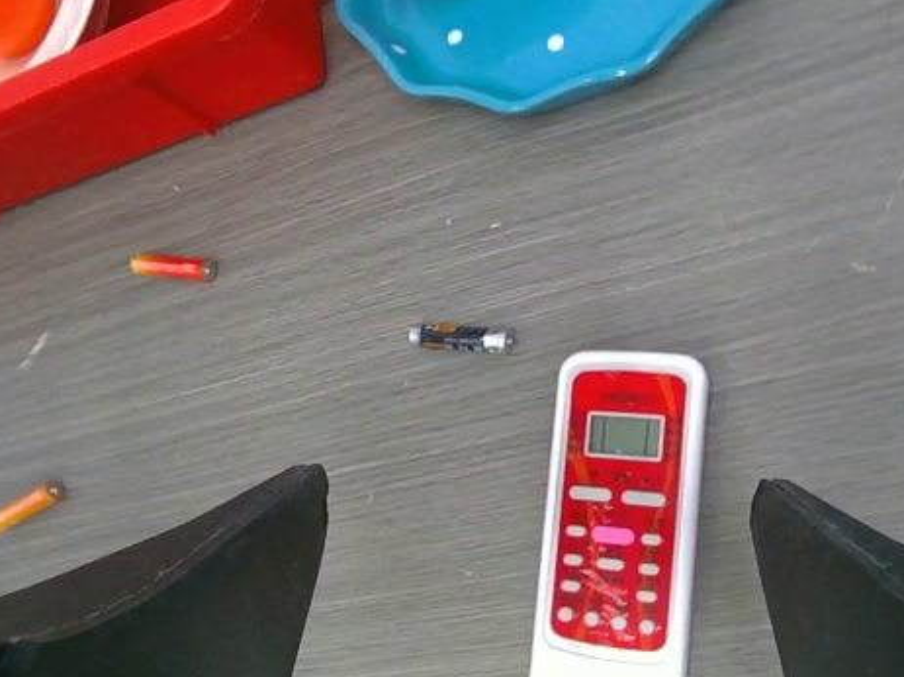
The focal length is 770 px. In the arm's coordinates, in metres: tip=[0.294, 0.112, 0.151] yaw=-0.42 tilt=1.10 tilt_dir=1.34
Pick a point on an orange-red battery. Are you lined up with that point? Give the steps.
Orange-red battery: pixel (149, 265)
Where the gripper would land, going straight down: (664, 517)
Error right in the picture ≈ -0.241 m
Error up in the picture ≈ 0.119 m
Picture right, in the arm's axes = (cos(yaw), sin(yaw)) = (cos(-0.42), sin(-0.42)) = (0.913, -0.408)
Picture up, in the arm's axes = (-sin(yaw), cos(yaw)) = (0.408, 0.913)
Move = error right · picture right + error up · picture up = -0.241 · (0.913, -0.408) + 0.119 · (0.408, 0.913) = (-0.171, 0.207) m
Target = tip + move = (0.294, 0.112) + (-0.171, 0.207) = (0.123, 0.319) m
Length of the move = √((-0.171)² + 0.207²) = 0.268 m
Lined up (within 0.02 m)? 0.268 ≥ 0.02, so no
